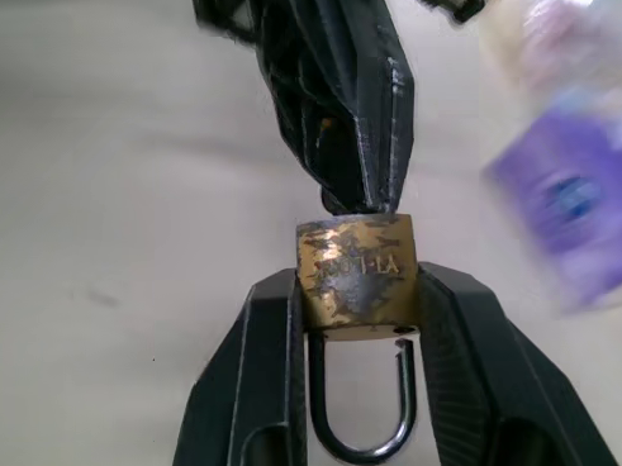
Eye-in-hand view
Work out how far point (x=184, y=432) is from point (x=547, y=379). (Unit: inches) 1.9 in
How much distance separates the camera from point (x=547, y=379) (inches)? 2.6 in
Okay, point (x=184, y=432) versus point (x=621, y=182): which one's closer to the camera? point (x=184, y=432)
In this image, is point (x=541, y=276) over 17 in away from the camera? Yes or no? no
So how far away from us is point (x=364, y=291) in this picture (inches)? 3.7 in
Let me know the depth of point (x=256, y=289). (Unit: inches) 3.6 in
